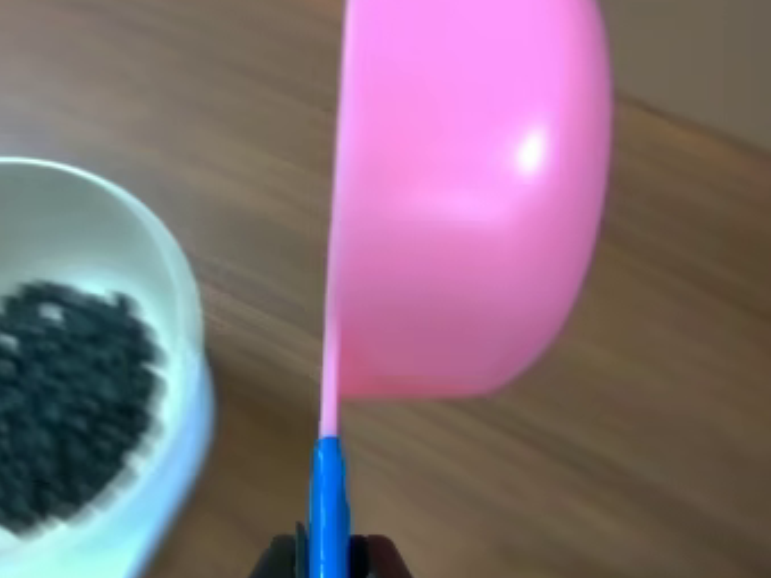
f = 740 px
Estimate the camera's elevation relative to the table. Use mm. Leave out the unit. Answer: 356
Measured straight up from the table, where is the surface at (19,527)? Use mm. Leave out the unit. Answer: 46
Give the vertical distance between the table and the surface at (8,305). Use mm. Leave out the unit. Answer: 44
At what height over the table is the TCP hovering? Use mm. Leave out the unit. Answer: 255
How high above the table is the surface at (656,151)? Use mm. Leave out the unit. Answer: 0
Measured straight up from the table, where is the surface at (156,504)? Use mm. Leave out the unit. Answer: 24
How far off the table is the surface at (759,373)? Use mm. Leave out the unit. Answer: 0
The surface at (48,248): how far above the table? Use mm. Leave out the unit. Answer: 55
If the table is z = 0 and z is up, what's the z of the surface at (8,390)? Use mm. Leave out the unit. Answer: 54
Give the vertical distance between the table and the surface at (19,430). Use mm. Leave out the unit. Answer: 54
